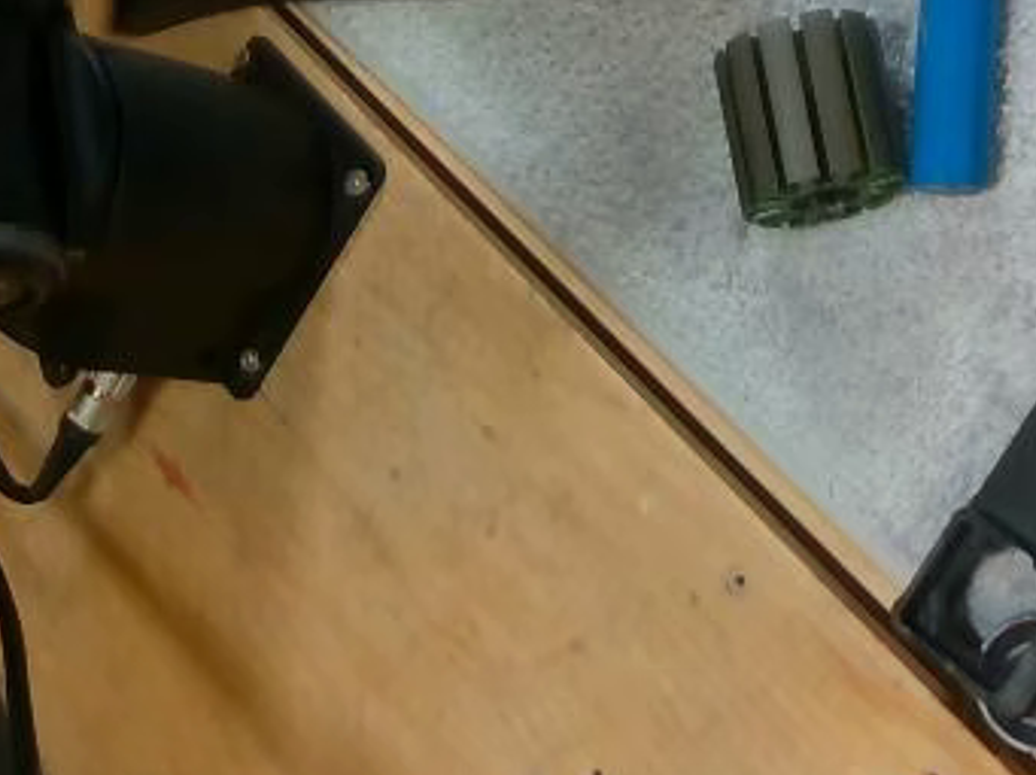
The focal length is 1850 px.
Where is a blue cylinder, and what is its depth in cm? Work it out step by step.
Location: (955, 47)
Edge pixels: (914, 45), (1005, 51)
Span in pixels = sqrt((1005 - 914)^2 + (51 - 45)^2) = 91 px
Actual span: about 2.1 cm
Depth = focal length * actual span / span in pixels = 1850 * 2.1 / 91 = 42.7 cm
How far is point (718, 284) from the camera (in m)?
0.482
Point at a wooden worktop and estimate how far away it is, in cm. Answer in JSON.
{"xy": [484, 563], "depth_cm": 52.6}
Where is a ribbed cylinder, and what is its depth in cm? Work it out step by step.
Location: (815, 110)
Edge pixels: (794, 17), (834, 220)
Span in pixels = sqrt((834 - 794)^2 + (220 - 17)^2) = 207 px
Actual span: about 5.0 cm
Depth = focal length * actual span / span in pixels = 1850 * 5.0 / 207 = 44.7 cm
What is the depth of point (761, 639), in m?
0.466
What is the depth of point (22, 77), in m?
0.496
